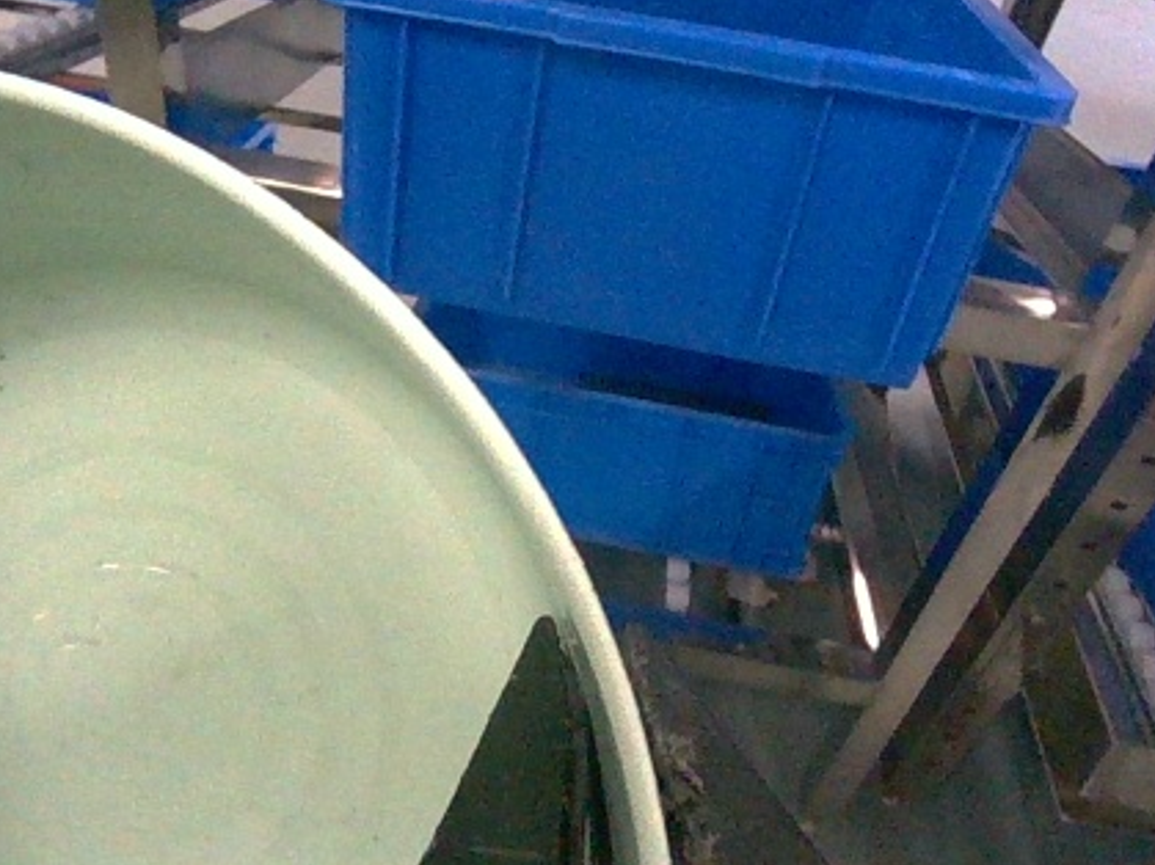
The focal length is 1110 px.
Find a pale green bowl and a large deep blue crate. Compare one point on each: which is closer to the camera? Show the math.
Pale green bowl: pixel (73, 568), depth: about 11.9 cm
Large deep blue crate: pixel (723, 119), depth: about 53.3 cm
Comparison: 11.9 < 53.3
Closer to the camera: pale green bowl
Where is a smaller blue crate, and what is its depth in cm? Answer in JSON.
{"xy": [740, 494], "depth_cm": 104.2}
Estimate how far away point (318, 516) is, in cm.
11.1
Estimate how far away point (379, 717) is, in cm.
11.2
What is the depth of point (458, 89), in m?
0.547
